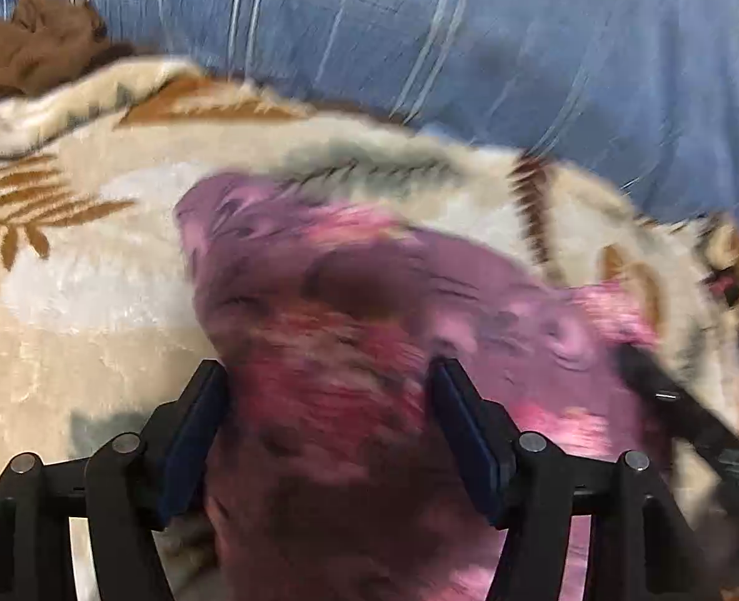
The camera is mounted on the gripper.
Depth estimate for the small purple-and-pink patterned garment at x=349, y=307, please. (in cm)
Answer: Estimated at 12.4cm.
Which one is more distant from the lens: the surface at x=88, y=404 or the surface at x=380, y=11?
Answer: The more distant is the surface at x=380, y=11.
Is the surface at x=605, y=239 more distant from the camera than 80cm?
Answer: no
